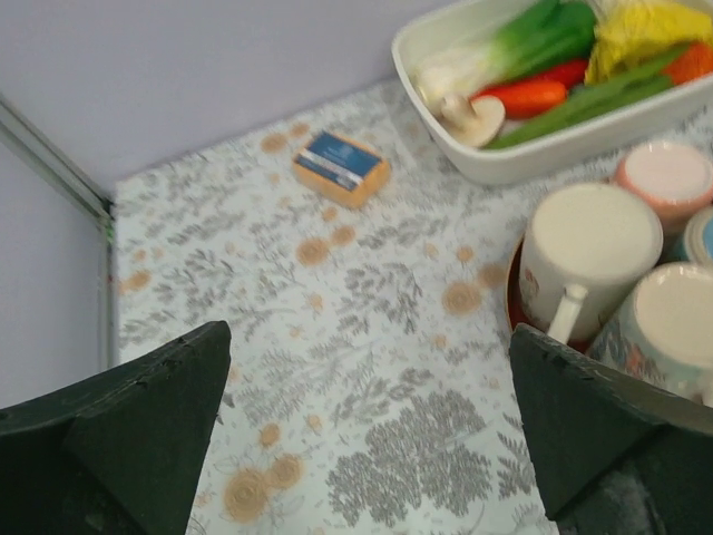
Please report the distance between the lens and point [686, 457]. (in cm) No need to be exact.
From the lens, point [686, 457] is about 6 centimeters away.
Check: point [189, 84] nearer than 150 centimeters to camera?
Yes
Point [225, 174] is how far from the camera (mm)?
Point [225, 174] appears at a camera distance of 664 millimeters.
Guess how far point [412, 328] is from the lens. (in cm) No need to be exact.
Point [412, 328] appears at a camera distance of 49 centimeters.
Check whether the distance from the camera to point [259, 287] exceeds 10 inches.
Yes
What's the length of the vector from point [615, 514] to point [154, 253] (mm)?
As the crow flies, point [615, 514] to point [154, 253] is 618 millimeters.
